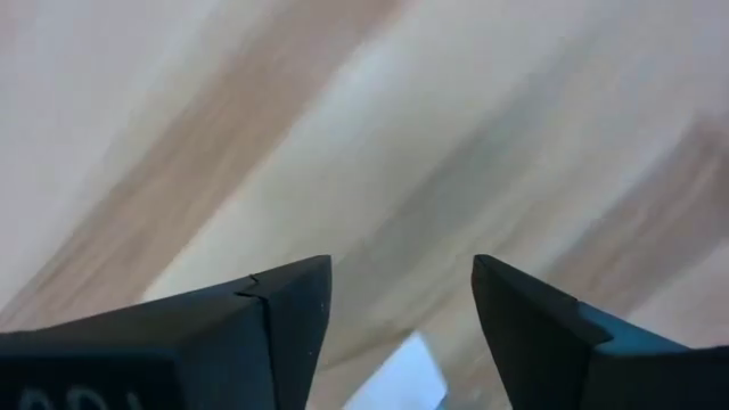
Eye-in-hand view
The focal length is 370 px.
> Are the camera and pixel column 698, row 121 separated by more than 29 cm? Write 1 for yes and 0 for no.
0
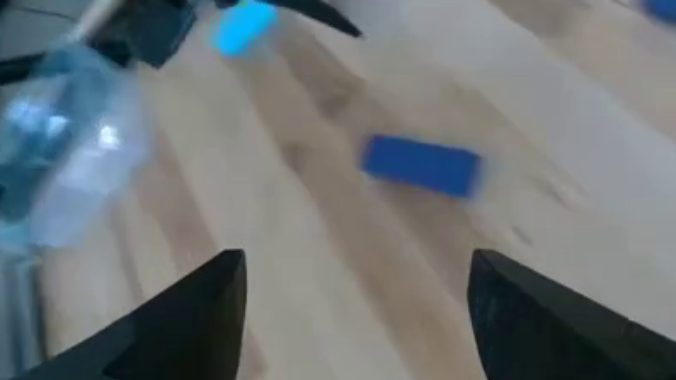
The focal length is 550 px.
> Are the camera and pixel column 280, row 190 separated by more than 62 cm? Write 1 for yes and 0 for no.
0
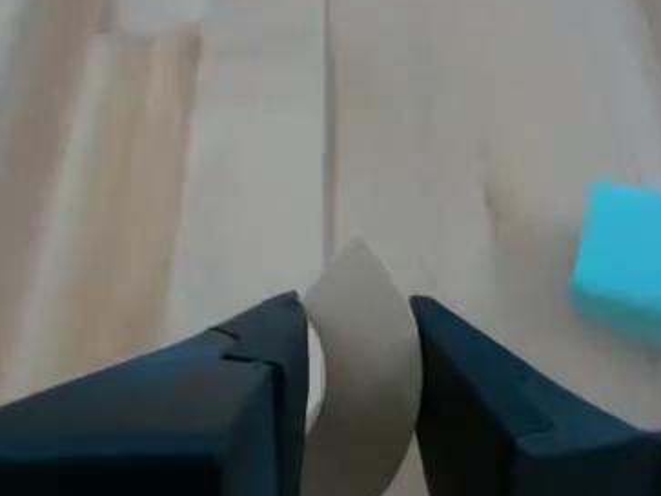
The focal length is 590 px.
> Are the camera and pixel column 354, row 382 separated by more than 4 cm? Write 1 for yes and 0 for no.
1
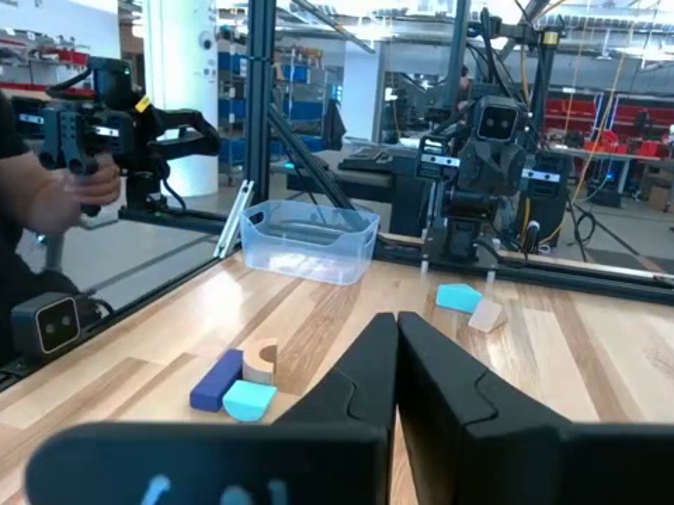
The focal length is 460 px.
> Are the camera and pixel column 233, row 213 separated by more than 35 cm? Write 1 for yes and 0 for no.
1
